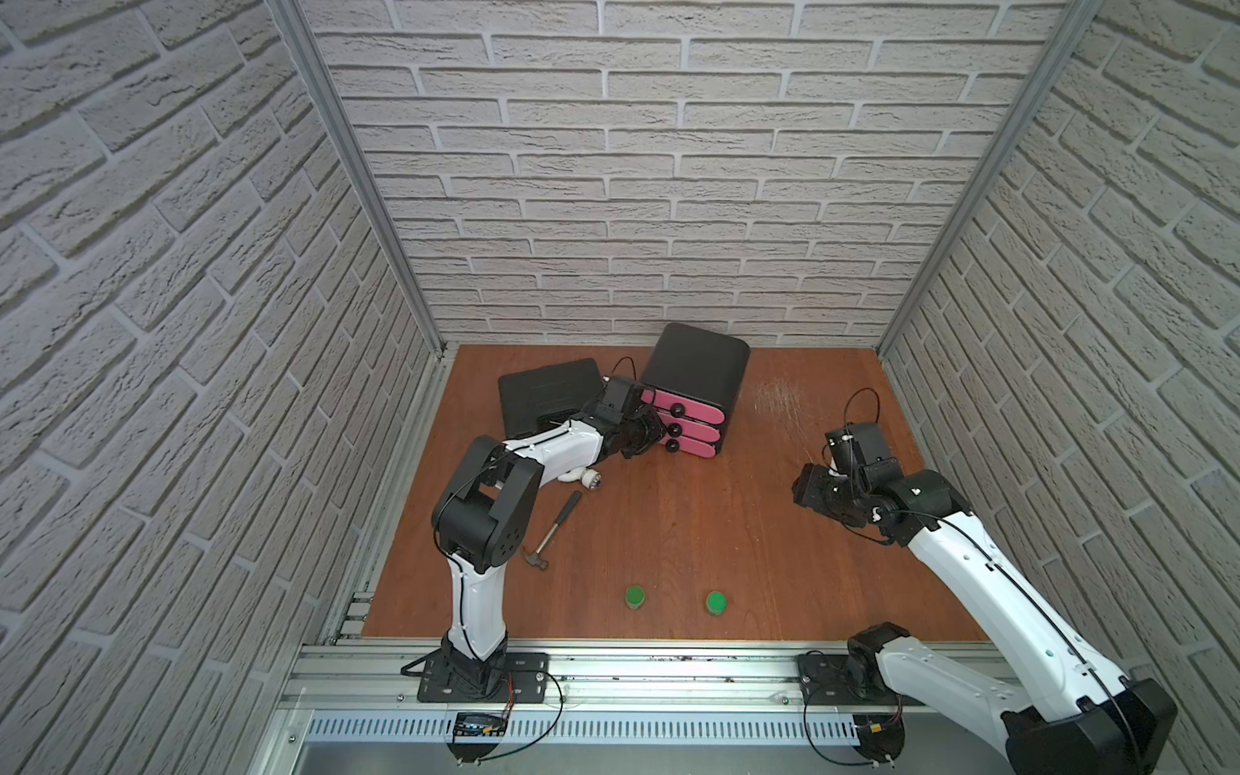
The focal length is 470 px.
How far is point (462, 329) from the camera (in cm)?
123.3
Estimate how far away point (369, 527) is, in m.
0.970
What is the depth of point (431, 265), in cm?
108.0
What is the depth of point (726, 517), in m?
0.940
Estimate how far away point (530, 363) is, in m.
1.215
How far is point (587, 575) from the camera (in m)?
0.866
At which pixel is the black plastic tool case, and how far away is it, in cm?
(538, 391), 107.0 cm
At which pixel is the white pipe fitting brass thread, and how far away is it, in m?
(591, 478), 0.948 m
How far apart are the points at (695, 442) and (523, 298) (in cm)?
55.9
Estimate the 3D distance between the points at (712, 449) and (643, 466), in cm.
15.3
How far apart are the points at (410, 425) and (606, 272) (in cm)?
59.7
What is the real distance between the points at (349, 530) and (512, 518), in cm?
58.8
